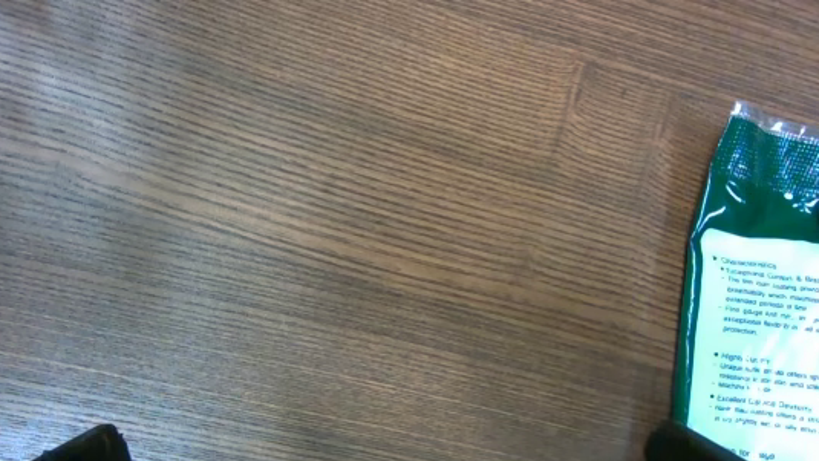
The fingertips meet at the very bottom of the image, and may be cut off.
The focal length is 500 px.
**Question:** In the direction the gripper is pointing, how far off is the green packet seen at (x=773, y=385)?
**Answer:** About 0.071 m.

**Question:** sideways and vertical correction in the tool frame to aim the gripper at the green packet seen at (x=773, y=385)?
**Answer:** The gripper should go 0.139 m right and 0.041 m down.

